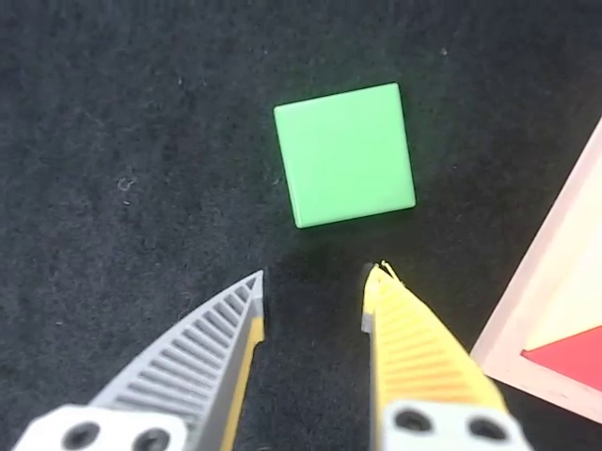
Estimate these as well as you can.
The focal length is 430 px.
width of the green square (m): 0.035
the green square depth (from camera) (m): 0.120
